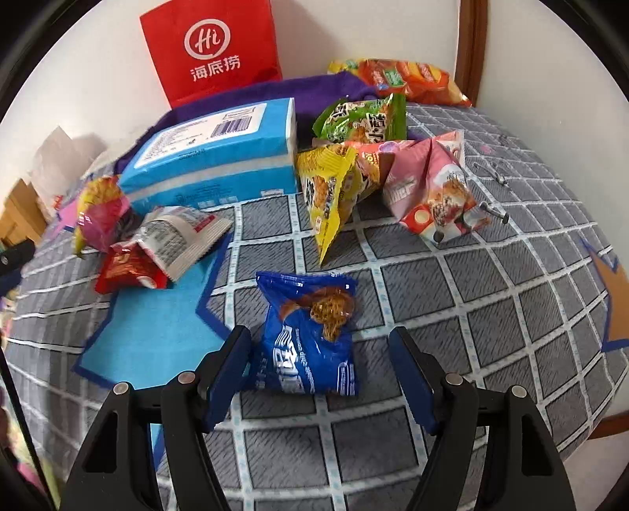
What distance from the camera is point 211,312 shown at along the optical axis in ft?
0.421

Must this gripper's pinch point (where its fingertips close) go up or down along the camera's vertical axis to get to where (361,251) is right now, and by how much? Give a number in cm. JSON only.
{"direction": "up", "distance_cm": 4.6}

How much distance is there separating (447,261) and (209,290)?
0.488 ft

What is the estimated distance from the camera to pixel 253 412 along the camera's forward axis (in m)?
0.099

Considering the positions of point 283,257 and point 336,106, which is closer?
point 283,257

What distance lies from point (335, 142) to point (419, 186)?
89 mm

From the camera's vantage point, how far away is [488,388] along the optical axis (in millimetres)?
94

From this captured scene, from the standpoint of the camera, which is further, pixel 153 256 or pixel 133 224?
pixel 133 224

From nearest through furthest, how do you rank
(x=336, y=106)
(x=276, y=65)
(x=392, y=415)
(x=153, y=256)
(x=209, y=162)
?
(x=392, y=415) → (x=153, y=256) → (x=209, y=162) → (x=336, y=106) → (x=276, y=65)

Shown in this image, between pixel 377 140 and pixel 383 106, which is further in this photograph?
pixel 377 140

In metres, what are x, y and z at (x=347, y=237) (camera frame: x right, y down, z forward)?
(0.018, -0.019, 0.154)

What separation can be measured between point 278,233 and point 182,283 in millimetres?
75

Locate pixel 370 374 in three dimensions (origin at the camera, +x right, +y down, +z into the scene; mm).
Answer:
(25, 52, 107)

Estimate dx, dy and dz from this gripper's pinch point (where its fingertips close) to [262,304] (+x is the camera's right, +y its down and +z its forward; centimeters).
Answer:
(-3.2, -1.6, 0.0)

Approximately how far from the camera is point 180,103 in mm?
335

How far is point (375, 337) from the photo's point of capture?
0.116m

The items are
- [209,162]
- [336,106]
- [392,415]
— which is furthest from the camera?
[336,106]

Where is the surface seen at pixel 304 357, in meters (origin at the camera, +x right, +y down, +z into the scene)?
(-0.006, 0.039, 0.099)

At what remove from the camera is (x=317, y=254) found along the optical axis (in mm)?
148

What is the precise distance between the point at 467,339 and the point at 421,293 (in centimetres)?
3.8

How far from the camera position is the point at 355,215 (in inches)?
6.50

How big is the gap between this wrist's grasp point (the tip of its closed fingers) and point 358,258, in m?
0.049

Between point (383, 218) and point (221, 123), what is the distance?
0.490 feet

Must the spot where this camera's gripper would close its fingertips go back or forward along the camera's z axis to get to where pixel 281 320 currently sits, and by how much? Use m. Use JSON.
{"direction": "back", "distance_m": 0.020}

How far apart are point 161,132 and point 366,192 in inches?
8.46

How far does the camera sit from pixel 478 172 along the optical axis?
0.629 ft

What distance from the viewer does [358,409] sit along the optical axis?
9.8 centimetres
